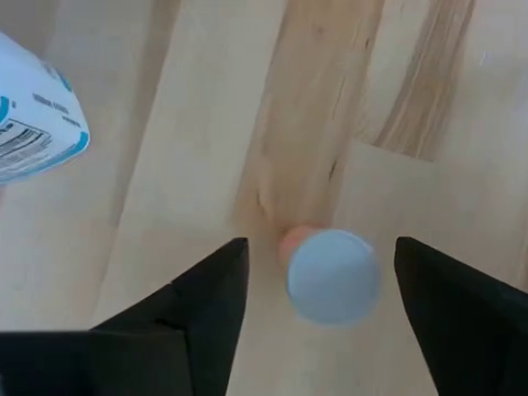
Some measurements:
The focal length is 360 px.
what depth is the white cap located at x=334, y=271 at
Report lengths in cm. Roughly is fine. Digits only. 10
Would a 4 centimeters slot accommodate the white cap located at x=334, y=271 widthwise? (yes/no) Yes
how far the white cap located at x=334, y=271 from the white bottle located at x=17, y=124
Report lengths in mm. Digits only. 108
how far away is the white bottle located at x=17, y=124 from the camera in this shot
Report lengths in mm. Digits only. 110
